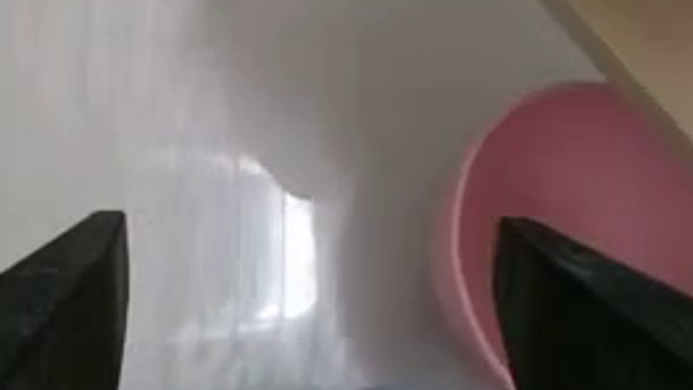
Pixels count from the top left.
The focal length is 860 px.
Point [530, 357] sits 102 millimeters from the camera.
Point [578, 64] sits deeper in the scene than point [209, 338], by 97 millimeters.
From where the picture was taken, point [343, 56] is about 427 millimeters away.
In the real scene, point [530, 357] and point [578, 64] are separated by 400 millimeters, point to point.
